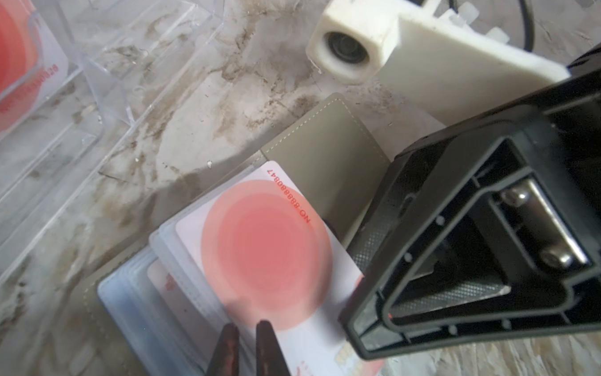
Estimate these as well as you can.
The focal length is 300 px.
[request] The point at (438, 210) and the point at (134, 18): which of them is farther from the lens?
[reply] Looks like the point at (134, 18).
[request] Is the point at (475, 339) further away from the camera than the point at (460, 98)? Return a boolean.
[reply] False
[request] How far from the camera would you say the point at (226, 92) is?
[reply] About 0.17 metres from the camera.
[request] distance from camera to the point at (495, 157)?
[reply] Looks like 0.11 metres.
